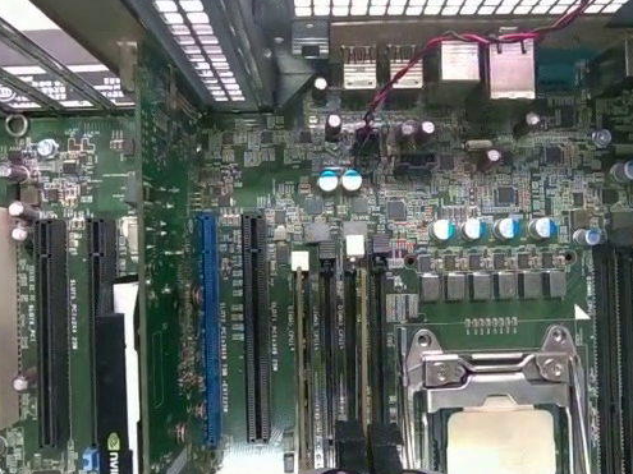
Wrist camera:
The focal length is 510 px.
Is the square silver processor seen at (501, 442) out past 8 cm from the camera? (Y/N) Y
Is the surface at (1, 24) out past 7 cm from the camera? (Y/N) Y
Is the surface at (372, 185) out past 50 cm from the camera? (Y/N) N
Is the surface at (223, 212) out past 50 cm from the camera? (Y/N) N
Is the surface at (568, 219) out past 10 cm from the camera? (Y/N) Y
Is the surface at (344, 331) out past 50 cm from the camera? (Y/N) N
Where along the depth axis is the surface at (611, 51), counting from the camera? A rough figure will do. approx. 19 cm
Range to the surface at (533, 392)? A rough figure will do. approx. 20 cm
